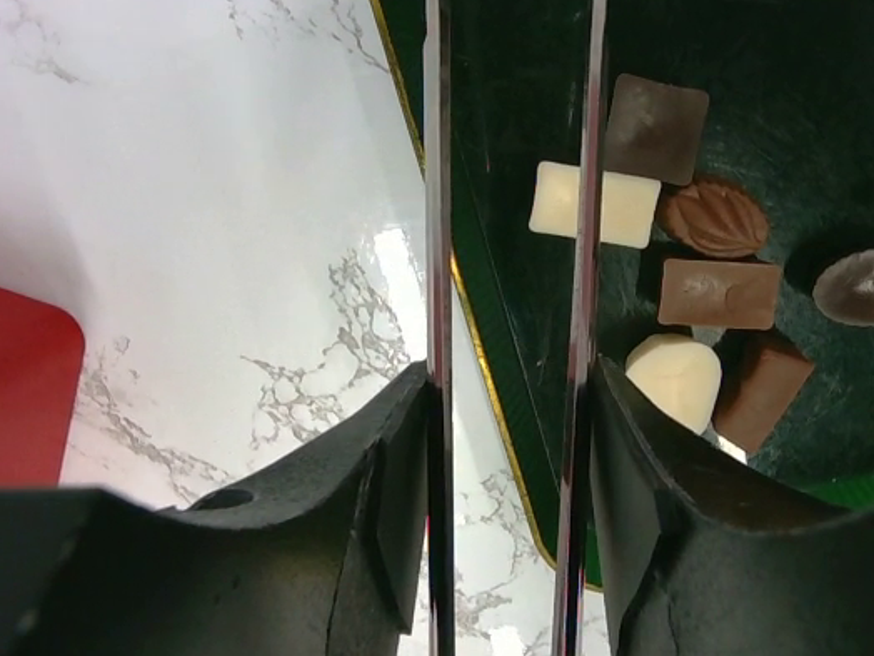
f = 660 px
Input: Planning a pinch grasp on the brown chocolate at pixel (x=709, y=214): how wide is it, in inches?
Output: 0.9in.
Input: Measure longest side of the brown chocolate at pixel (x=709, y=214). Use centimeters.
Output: 3.3cm.
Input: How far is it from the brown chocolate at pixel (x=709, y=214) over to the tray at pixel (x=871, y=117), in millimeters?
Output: 62mm.
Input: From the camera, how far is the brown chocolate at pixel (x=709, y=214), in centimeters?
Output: 19.5cm.
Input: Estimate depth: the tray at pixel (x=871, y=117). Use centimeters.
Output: 20.3cm.
